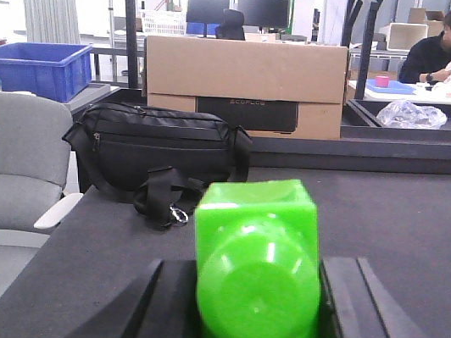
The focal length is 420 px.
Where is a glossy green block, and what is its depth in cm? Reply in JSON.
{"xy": [255, 228], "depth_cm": 8.9}
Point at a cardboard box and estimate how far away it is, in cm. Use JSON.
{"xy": [246, 84], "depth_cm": 93.7}
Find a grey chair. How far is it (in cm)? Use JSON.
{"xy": [25, 163], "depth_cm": 117.3}
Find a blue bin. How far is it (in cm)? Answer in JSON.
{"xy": [37, 67], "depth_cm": 139.5}
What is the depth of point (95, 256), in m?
0.619
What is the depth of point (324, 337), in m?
0.089
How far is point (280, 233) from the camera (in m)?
0.089
